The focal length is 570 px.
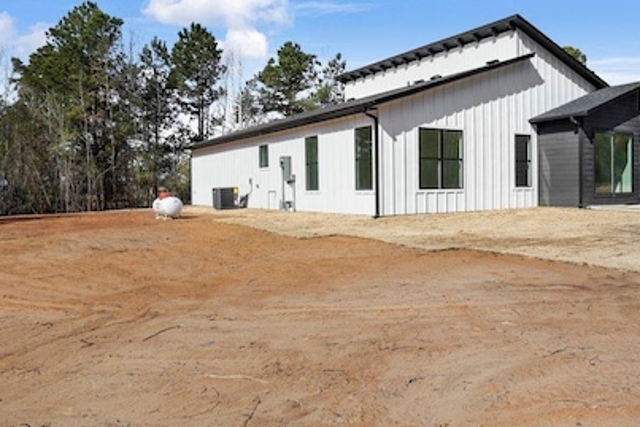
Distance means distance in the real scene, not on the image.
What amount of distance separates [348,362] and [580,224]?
983 centimetres

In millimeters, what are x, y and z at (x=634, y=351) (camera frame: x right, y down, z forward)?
(2220, 976, 3829)

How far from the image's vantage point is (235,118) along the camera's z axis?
125 feet

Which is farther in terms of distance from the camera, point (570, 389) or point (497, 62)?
point (497, 62)

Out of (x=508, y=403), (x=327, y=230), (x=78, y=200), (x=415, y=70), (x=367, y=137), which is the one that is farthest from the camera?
(x=78, y=200)

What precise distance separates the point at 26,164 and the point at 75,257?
59.1 ft

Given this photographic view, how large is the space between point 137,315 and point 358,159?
1073 centimetres

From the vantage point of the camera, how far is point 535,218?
538 inches

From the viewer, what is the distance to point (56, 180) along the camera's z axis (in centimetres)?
2630

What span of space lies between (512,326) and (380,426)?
2.08 meters

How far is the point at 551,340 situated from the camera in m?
4.15

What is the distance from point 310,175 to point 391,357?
1423cm

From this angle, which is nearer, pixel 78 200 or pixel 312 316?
pixel 312 316

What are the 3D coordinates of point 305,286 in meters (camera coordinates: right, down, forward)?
(-0.15, 0.83, 6.58)

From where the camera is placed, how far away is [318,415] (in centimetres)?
312

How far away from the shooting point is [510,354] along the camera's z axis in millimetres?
3890

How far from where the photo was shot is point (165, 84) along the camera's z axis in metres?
34.3

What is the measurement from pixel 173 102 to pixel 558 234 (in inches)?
1135

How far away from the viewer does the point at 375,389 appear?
11.2ft

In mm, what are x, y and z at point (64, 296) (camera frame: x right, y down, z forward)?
(-2735, 883, 6469)

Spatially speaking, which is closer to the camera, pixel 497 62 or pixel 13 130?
pixel 497 62

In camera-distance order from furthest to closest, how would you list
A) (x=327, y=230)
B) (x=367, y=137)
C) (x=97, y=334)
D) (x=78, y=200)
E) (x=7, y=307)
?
1. (x=78, y=200)
2. (x=367, y=137)
3. (x=327, y=230)
4. (x=7, y=307)
5. (x=97, y=334)

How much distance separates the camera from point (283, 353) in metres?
4.18
